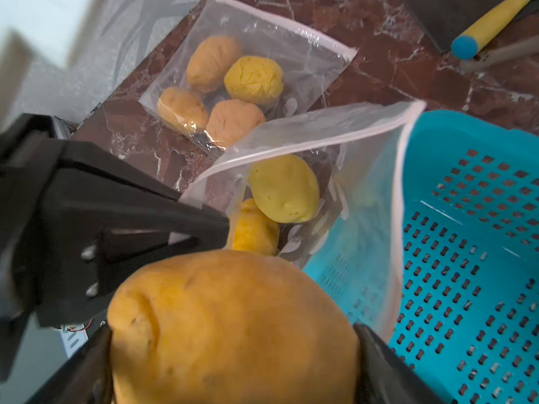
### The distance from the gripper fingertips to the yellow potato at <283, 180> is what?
182 millimeters

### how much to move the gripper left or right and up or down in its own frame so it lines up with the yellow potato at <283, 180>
right 47 millimeters, down 32 millimeters

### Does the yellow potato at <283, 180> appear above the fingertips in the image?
yes

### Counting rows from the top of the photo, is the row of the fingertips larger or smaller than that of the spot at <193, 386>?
smaller

